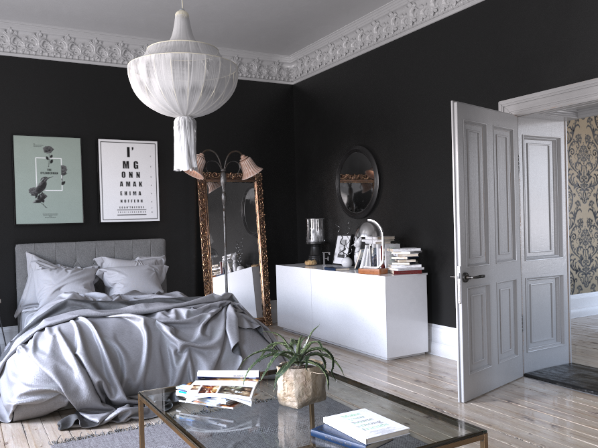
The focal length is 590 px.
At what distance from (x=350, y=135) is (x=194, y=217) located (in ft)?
7.86

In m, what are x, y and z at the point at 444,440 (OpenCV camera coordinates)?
(0.59, 0.87, 2.39)

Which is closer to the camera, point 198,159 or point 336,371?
point 336,371

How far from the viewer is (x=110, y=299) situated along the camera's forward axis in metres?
6.17

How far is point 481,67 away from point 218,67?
2916mm

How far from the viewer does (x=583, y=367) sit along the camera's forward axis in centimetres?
557

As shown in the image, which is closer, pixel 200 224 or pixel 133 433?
pixel 133 433

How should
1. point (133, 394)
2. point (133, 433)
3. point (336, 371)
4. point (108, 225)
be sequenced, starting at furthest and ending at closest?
point (108, 225)
point (336, 371)
point (133, 394)
point (133, 433)

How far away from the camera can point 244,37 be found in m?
7.84

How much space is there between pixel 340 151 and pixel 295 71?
1642 mm

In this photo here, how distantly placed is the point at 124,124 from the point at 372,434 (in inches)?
247

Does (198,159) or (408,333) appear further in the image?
(198,159)

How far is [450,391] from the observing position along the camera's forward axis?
5.00m

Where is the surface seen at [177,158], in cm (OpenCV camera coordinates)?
(-87, -47, 424)

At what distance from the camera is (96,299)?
619 centimetres

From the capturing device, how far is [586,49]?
15.8 ft

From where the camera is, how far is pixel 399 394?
4970 millimetres

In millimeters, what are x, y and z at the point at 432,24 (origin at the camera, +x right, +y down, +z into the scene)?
(1410, -2107, 6319)

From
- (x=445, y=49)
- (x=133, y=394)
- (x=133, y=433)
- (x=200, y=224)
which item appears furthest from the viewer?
(x=200, y=224)

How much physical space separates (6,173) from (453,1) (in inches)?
210

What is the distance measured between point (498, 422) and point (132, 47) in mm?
6189

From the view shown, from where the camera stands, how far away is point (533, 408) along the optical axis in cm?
450

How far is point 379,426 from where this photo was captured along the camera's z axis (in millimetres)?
2418
